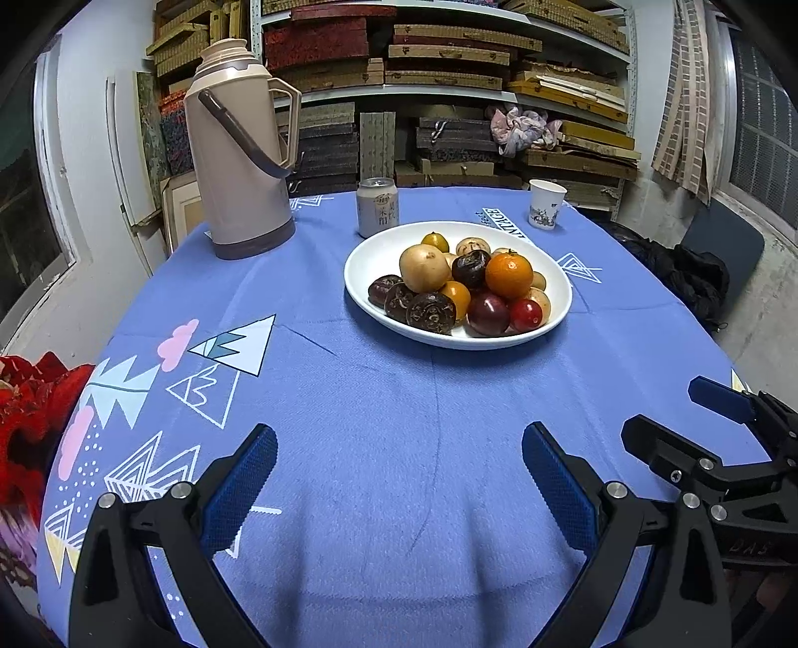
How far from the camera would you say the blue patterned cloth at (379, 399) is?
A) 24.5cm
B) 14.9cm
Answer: A
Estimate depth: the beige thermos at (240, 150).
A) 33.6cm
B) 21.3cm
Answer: A
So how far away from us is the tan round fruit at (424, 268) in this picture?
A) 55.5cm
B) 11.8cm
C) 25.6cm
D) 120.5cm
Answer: C
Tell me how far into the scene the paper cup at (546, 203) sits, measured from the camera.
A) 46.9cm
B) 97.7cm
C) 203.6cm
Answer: A
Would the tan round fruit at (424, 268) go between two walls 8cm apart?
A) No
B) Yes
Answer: B
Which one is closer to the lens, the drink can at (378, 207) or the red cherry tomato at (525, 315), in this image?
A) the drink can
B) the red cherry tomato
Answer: B
